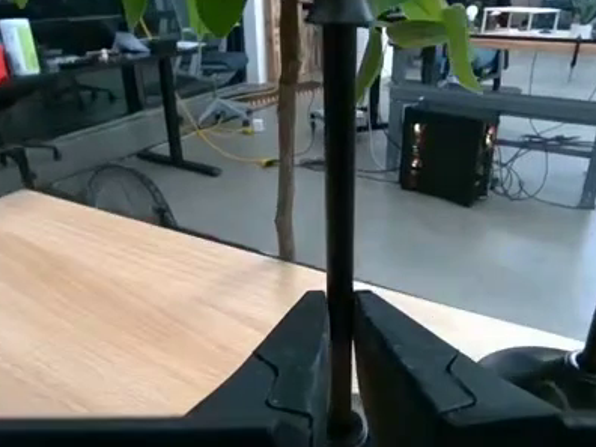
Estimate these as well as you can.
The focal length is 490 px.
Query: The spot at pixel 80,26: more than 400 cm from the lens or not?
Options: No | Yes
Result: No
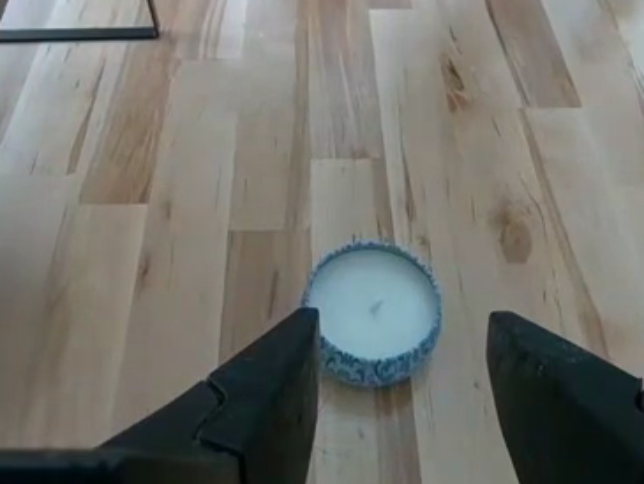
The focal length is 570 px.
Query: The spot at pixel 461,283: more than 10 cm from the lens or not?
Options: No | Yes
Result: Yes
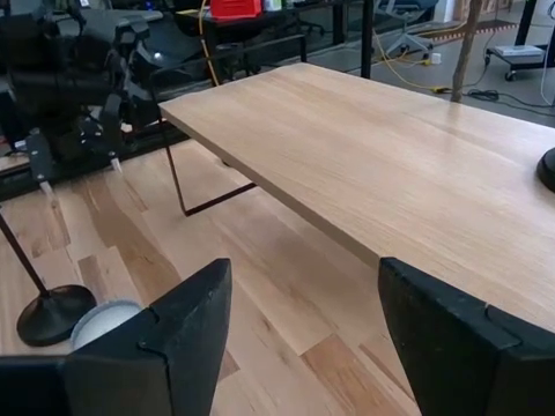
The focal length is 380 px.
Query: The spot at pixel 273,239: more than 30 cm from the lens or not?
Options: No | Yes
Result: Yes
